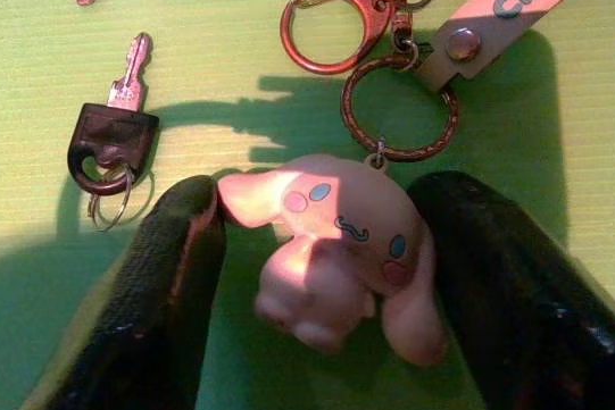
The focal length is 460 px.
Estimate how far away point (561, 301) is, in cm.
6.0
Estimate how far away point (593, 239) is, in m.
0.102
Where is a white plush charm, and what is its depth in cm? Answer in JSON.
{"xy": [362, 243], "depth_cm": 8.5}
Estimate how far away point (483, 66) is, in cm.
9.9
